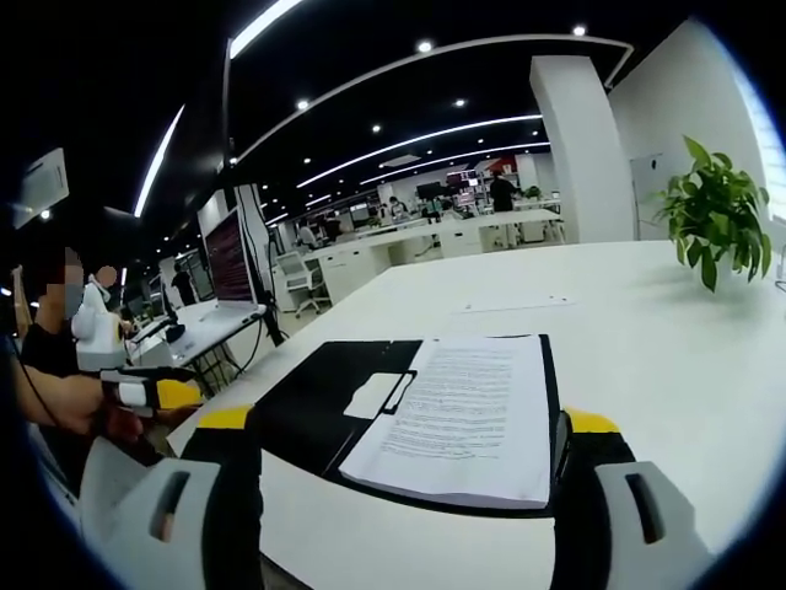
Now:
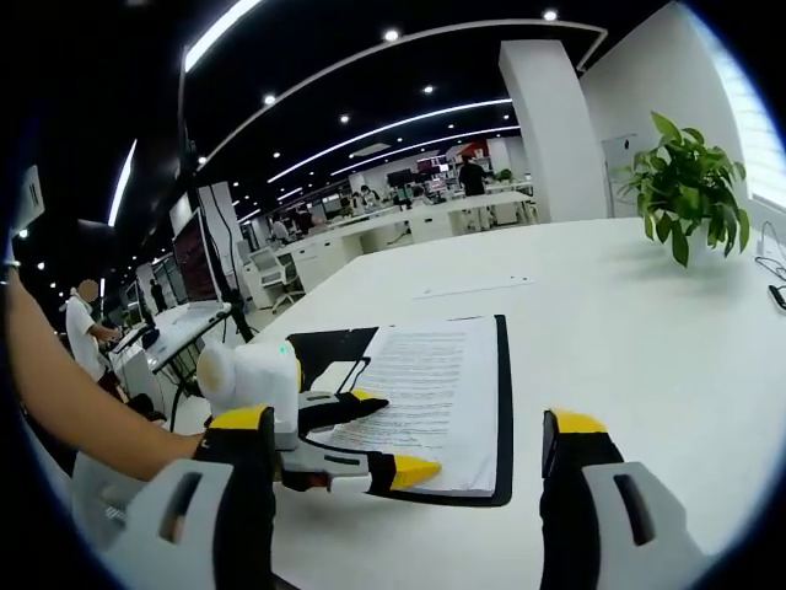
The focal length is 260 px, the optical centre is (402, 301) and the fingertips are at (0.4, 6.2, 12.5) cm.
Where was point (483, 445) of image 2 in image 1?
[537, 459]
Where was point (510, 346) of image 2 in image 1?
[555, 364]
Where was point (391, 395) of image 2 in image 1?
[441, 408]
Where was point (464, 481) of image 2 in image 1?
[522, 493]
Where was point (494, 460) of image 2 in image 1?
[547, 473]
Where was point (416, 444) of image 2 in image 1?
[472, 457]
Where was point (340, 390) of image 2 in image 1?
[387, 402]
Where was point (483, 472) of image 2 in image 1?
[538, 485]
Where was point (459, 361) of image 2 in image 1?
[509, 378]
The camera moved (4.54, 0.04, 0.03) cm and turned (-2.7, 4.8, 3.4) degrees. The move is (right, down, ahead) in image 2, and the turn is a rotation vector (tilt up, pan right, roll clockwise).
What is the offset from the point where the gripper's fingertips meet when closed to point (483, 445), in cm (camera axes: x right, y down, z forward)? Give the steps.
In image 1: (537, 459)
Lens distortion: too large to triangulate
Depth by eye ≈ 20.7 cm
Right of the camera ≈ 7.5 cm
Down from the camera ≈ 13.4 cm
From the fingertips = (right, down, depth) − fingertips = (7.5, 13.4, 20.7) − (0.4, 6.2, 12.5) = (7.1, 7.2, 8.2) cm
Between the fingers? no
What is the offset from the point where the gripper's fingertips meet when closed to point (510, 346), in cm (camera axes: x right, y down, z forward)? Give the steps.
In image 1: (555, 364)
Lens distortion: too large to triangulate
Depth by eye ≈ 34.5 cm
Right of the camera ≈ 15.3 cm
Down from the camera ≈ 6.3 cm
From the fingertips = (right, down, depth) − fingertips = (15.3, 6.3, 34.5) − (0.4, 6.2, 12.5) = (14.9, 0.1, 22.0) cm
Between the fingers? no
